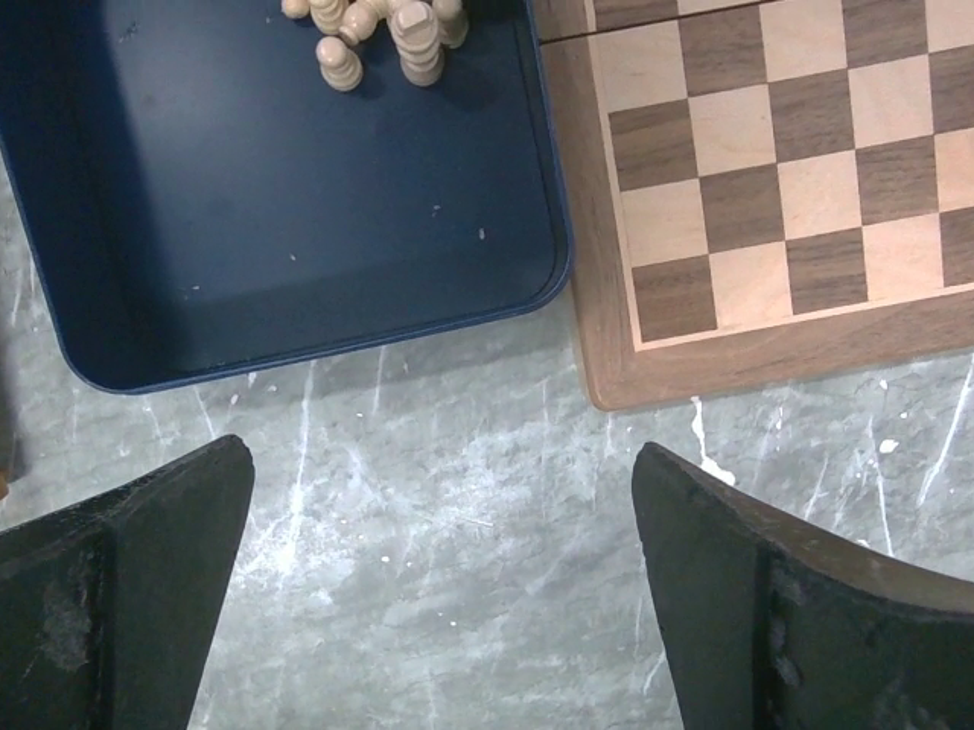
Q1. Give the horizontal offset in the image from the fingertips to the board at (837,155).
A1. It comes to 148 millimetres right.

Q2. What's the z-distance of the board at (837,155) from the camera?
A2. It's roughly 251 millimetres from the lens.

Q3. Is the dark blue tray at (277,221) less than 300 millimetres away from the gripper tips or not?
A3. Yes

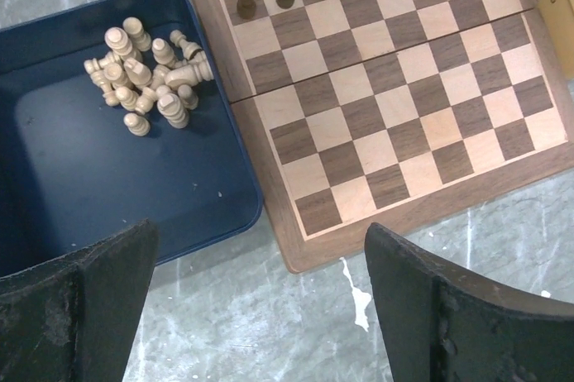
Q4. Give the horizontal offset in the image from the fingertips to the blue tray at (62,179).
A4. It comes to 167 millimetres left.

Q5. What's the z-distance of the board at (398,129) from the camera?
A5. It's roughly 295 millimetres from the lens.

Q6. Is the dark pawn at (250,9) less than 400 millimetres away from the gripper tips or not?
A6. Yes

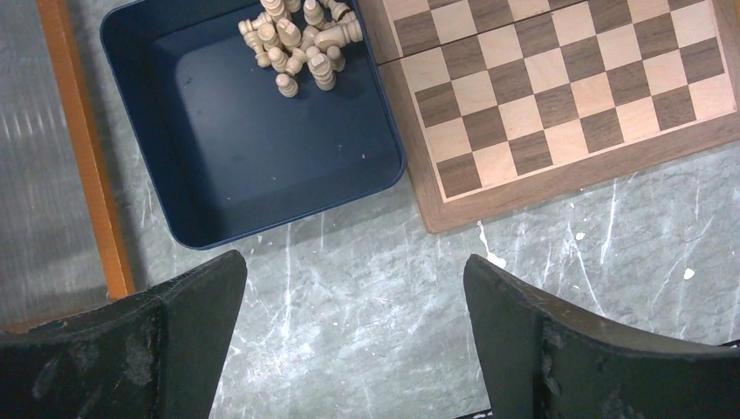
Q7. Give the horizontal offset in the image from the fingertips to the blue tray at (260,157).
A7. It comes to 90 millimetres left.

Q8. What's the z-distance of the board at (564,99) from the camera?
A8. It's roughly 304 millimetres from the lens.

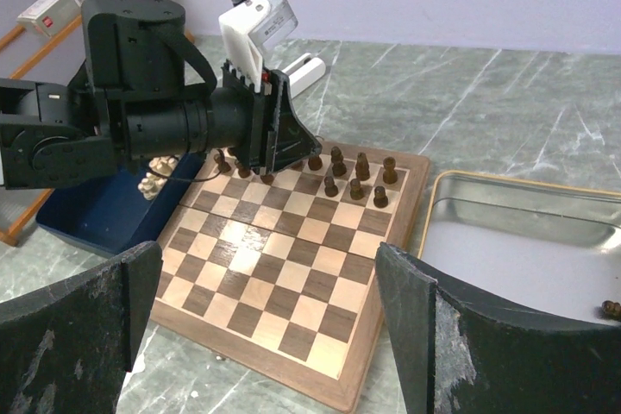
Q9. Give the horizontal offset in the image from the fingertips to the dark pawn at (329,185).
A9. It comes to 60 millimetres right.

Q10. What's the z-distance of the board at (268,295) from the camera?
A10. It's roughly 395 millimetres from the lens.

